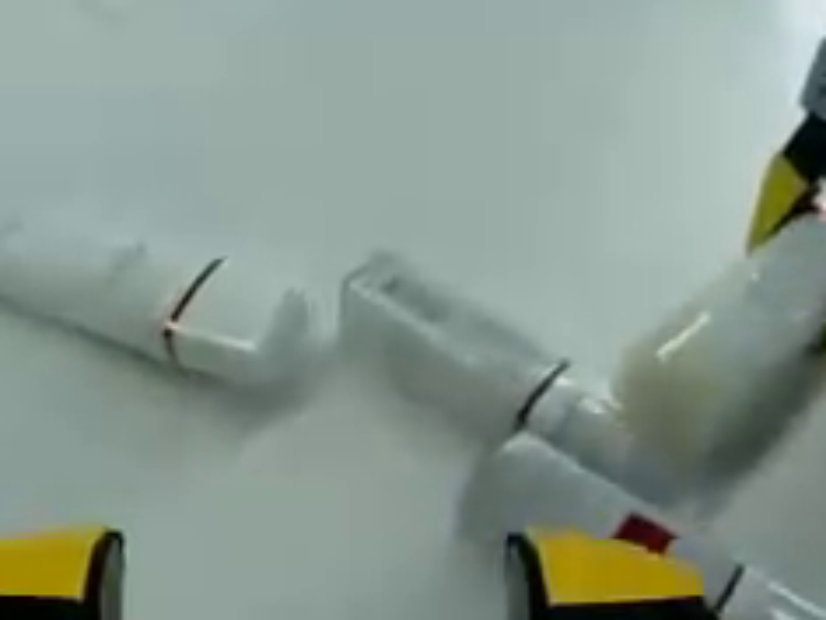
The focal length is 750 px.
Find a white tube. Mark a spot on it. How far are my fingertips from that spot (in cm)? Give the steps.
Where the fingertips would meet: pixel (310, 491), depth ≈ 12.4 cm
White tube: pixel (215, 317), depth ≈ 24.6 cm
Ahead = object depth - fingertip depth = 24.6 - 12.4 = 12.2 cm
Right of the fingertips ≈ -3.4 cm
Down from the fingertips ≈ -1.3 cm
Distance = √(ahead² + right² + down²) = √(12.2² + (-3.4)² + (-1.3)²) = 12.7 cm
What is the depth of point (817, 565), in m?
0.179
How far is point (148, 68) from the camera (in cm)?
45.4
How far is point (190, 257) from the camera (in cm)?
27.0
